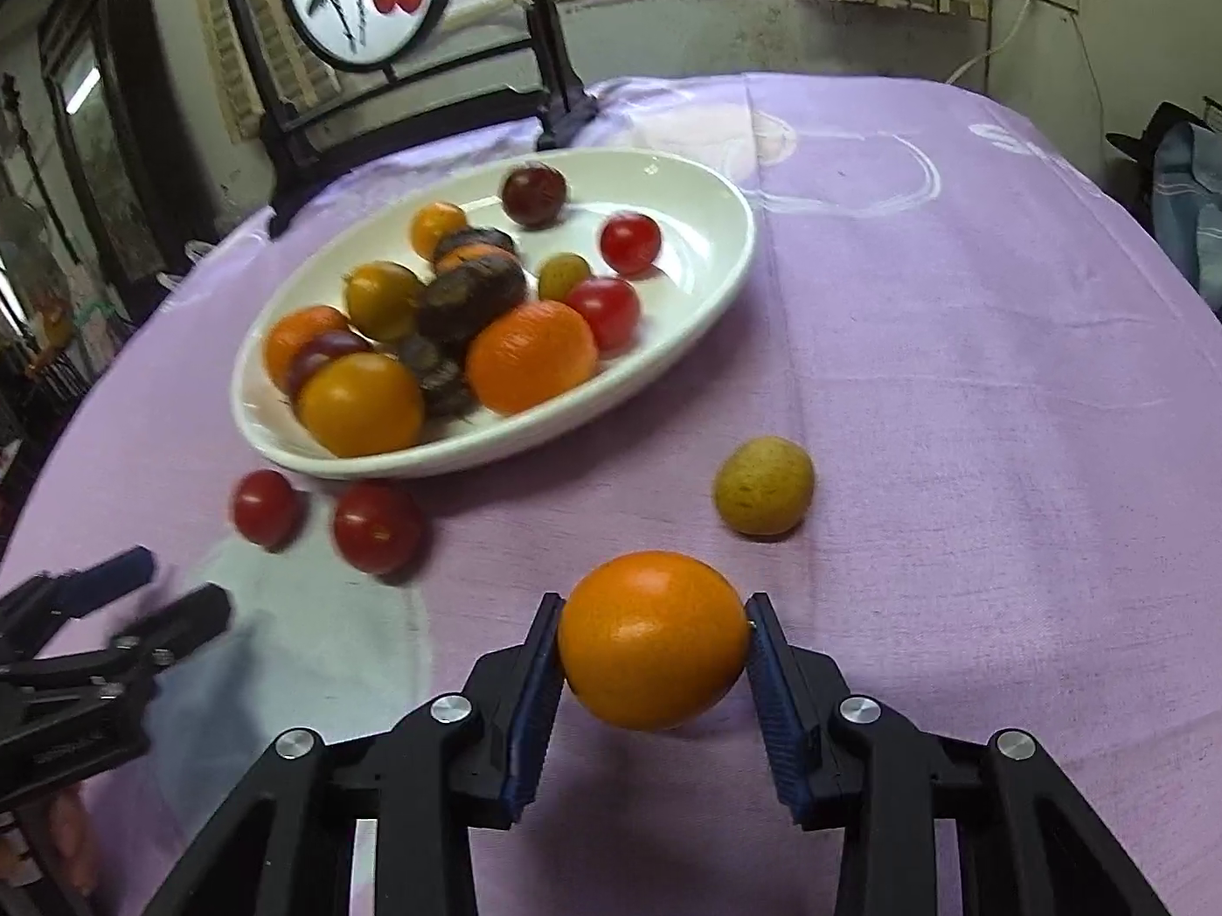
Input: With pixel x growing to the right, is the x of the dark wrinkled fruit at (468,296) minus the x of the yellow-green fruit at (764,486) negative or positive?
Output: negative
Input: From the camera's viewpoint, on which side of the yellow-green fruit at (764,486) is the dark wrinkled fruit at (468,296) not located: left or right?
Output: right
